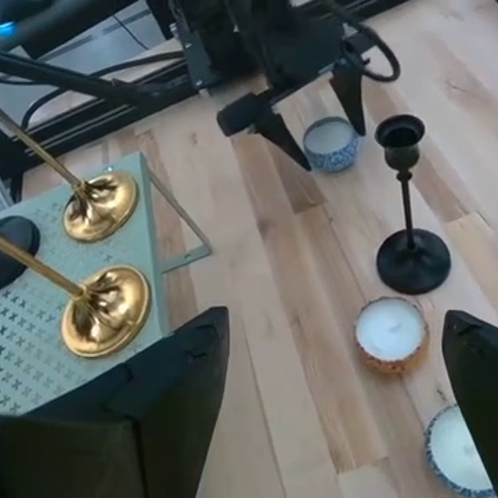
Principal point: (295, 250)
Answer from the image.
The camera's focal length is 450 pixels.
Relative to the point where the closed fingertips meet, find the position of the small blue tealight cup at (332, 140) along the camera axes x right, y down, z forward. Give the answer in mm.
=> (30, -141, 385)
